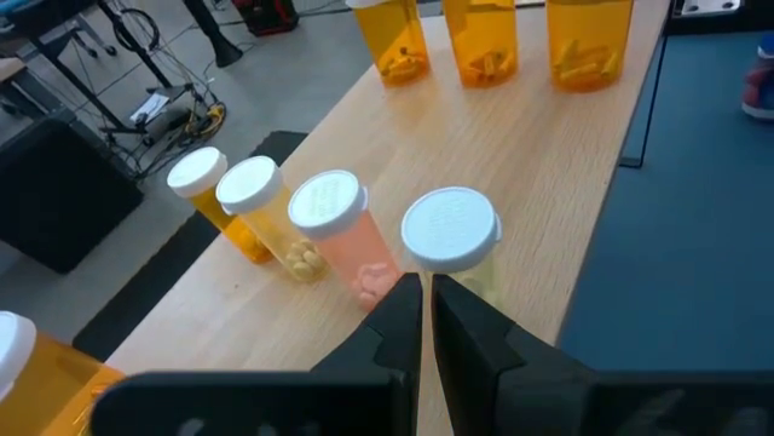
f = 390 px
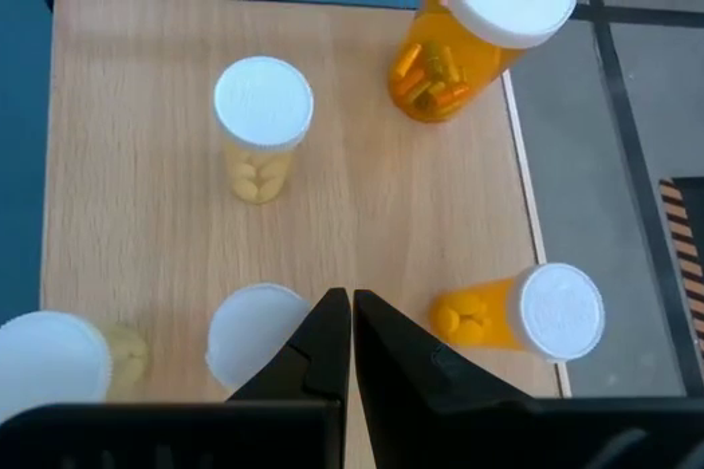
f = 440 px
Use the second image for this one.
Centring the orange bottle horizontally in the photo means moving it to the left.
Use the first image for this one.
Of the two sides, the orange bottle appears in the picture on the left.
